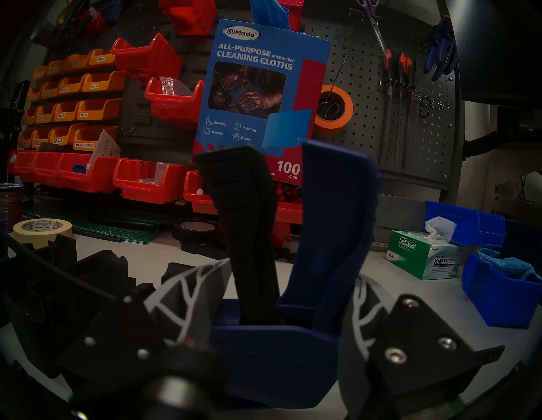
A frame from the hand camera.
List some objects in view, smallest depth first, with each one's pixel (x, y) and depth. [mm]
blue cloth: [268, 13]; 289 mm
red plastic bin: [288, 212]; 348 mm
red plastic bin: [295, 7]; 351 mm
red plastic bin: [98, 177]; 368 mm
red plastic bin: [182, 111]; 368 mm
red plastic bin: [127, 173]; 371 mm
red plastic bin: [158, 59]; 379 mm
red plastic bin: [188, 17]; 390 mm
orange tape roll: [322, 127]; 450 mm
screwdriver: [402, 61]; 453 mm
screwdriver: [389, 61]; 454 mm
screwdriver: [411, 67]; 457 mm

